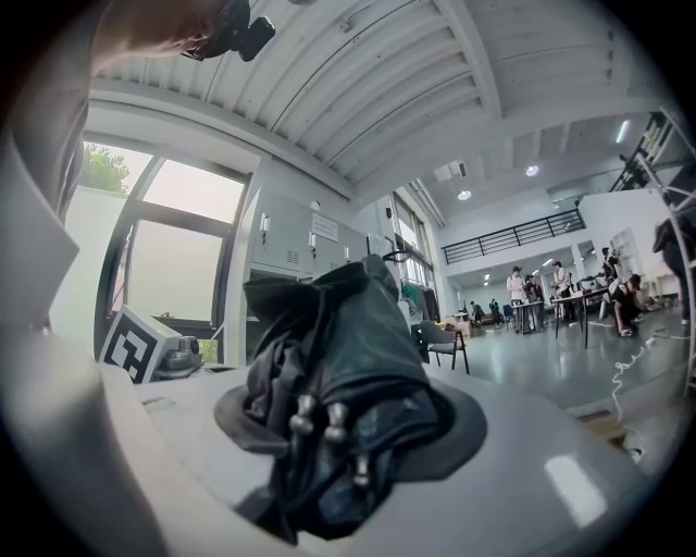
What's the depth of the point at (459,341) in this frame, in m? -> The point at (459,341) appears at a camera distance of 1.64 m.
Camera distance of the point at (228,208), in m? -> Looking through the camera, the point at (228,208) is about 1.24 m away.
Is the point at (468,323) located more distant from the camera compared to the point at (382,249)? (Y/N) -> Y.
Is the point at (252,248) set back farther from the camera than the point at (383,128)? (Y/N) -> N.
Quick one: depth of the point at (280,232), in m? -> Seen from the camera, the point at (280,232) lies at a depth of 0.81 m.
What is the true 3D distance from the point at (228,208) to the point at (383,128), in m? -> The Euclidean distance from the point at (228,208) to the point at (383,128) measures 1.70 m.
